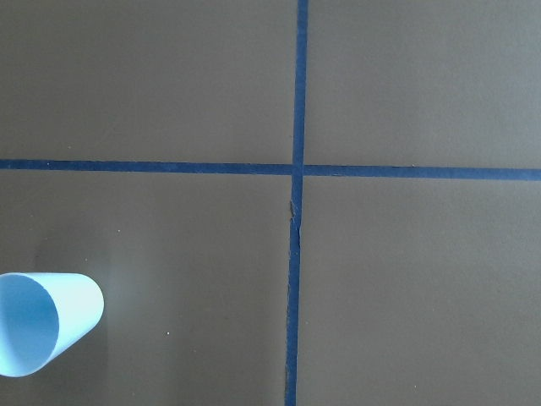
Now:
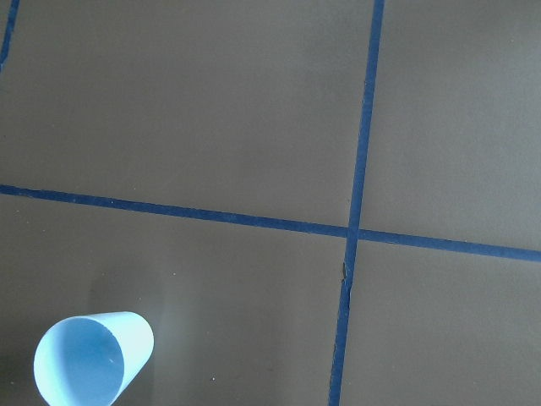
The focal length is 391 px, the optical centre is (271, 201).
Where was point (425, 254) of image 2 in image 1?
[373, 183]
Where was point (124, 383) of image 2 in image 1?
[63, 338]
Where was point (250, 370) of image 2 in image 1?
[205, 319]
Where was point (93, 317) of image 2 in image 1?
[26, 274]
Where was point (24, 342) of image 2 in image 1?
out of view
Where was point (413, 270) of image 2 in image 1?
[362, 201]
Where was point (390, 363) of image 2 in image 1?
[346, 297]
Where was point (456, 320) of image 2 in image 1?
[409, 247]
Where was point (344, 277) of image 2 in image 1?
[292, 216]
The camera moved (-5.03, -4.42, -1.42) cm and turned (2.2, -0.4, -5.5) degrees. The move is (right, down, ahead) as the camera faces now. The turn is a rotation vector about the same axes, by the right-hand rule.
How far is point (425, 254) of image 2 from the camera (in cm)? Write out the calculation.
Match in image 1: (373, 183)
Lens distortion: small
With the camera's turn undone = (373, 183) rotated by (-2.2, 0.4, 5.5) degrees = (376, 208)
Disparity in x = 376 − 425 = -49 px
Pixels from centre = 376 − 271 = 105 px
Depth = (focal length × move right − pixels from centre × move ahead) ÷ disparity = (391 × (-5.03) − 105 × (-1.42)) ÷ (-49) = (-1966.73 − (-149.1)) ÷ (-49) = -1817.63 ÷ (-49) = 37.1 cm
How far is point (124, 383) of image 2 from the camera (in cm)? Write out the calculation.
Match in image 1: (63, 338)
Lens distortion: small
With the camera's turn undone = (63, 338) rotated by (-2.2, 0.4, 5.5) degrees = (51, 334)
Disparity in x = 51 − 124 = -73 px
Pixels from centre = 51 − 271 = -220 px
Depth = (focal length × move right − pixels from centre × move ahead) ÷ disparity = (391 × (-5.03) − (-220) × (-1.42)) ÷ (-73) = (-1966.73 − 312.4) ÷ (-73) = -2279.13 ÷ (-73) = 31.2 cm
